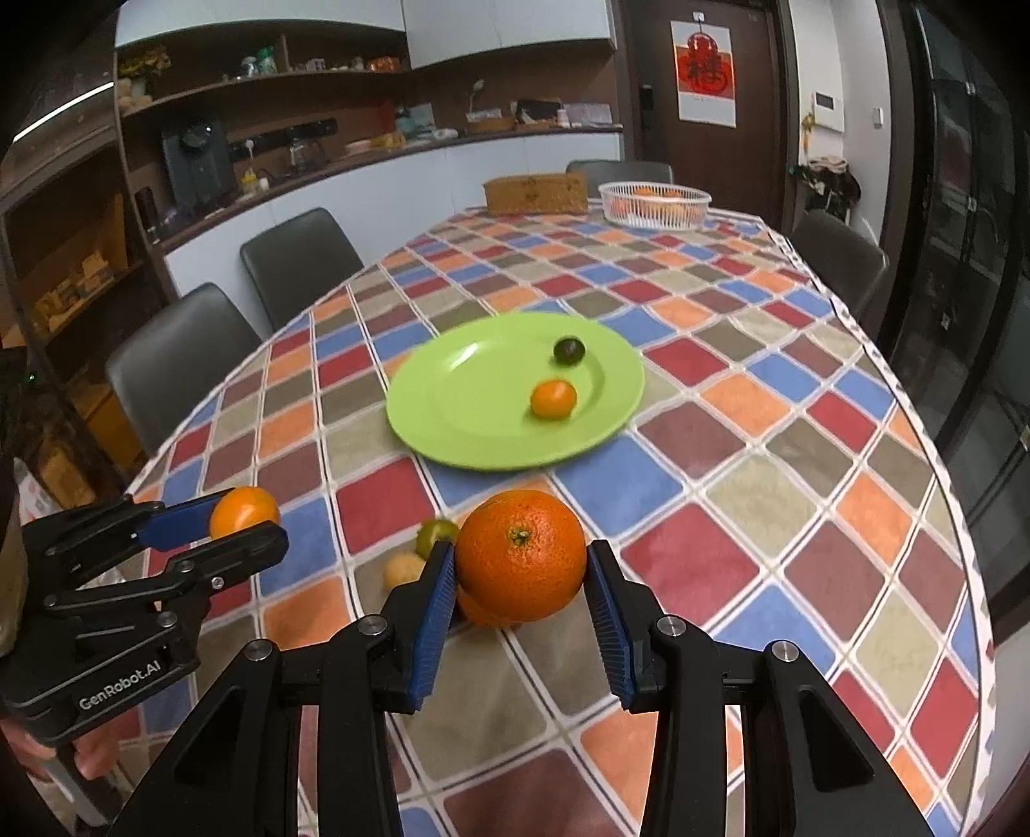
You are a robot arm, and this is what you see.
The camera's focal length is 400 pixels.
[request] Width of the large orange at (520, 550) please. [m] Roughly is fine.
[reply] 0.04 meters
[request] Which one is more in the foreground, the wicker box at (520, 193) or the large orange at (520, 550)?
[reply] The large orange
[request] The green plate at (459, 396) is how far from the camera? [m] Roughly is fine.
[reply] 0.34 meters
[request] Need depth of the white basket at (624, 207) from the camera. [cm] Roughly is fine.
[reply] 72 centimeters
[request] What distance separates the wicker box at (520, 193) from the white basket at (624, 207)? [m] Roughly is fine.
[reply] 0.28 meters
